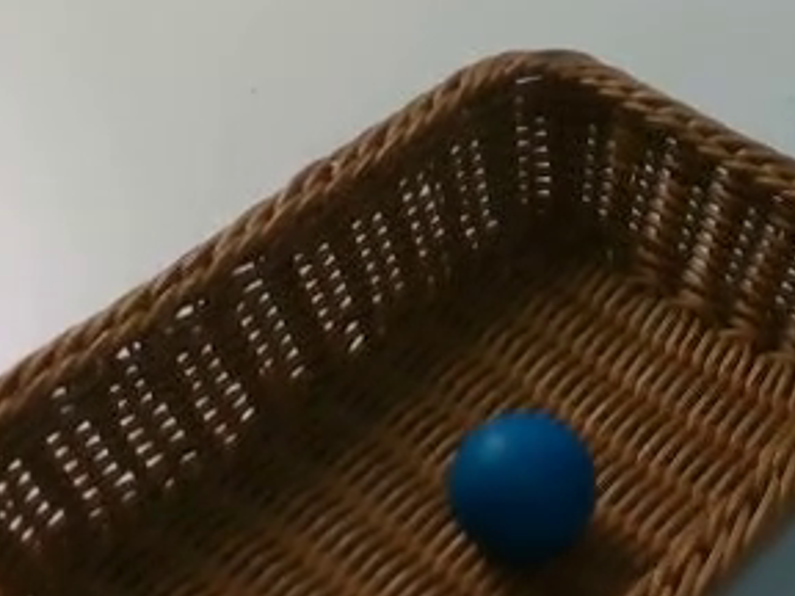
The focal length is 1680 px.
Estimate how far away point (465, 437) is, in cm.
50.2
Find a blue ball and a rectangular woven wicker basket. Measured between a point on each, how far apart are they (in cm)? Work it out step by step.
Blue ball: pixel (523, 467), depth ≈ 48.8 cm
Rectangular woven wicker basket: pixel (172, 533), depth ≈ 51.5 cm
Difference in the image plane ≈ 11.0 cm
Depth difference = 51.5 - 48.8 = 2.7 cm
Total distance = √(difference in the image plane² + depth difference²) = √(11.0² + 2.7²) = 11.3 cm
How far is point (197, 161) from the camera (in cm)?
65.4
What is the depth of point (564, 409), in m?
0.559
